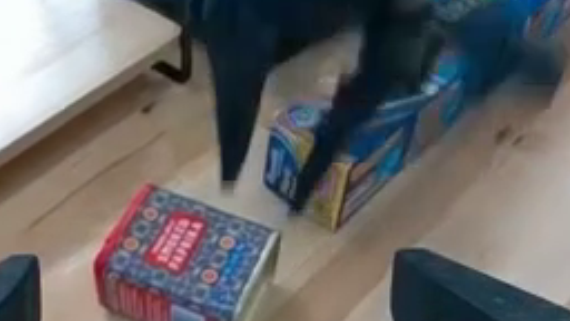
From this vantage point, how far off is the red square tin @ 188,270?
35.5cm
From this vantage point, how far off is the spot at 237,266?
35.9cm
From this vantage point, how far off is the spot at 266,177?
46.0cm
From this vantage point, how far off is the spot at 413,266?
10.5cm
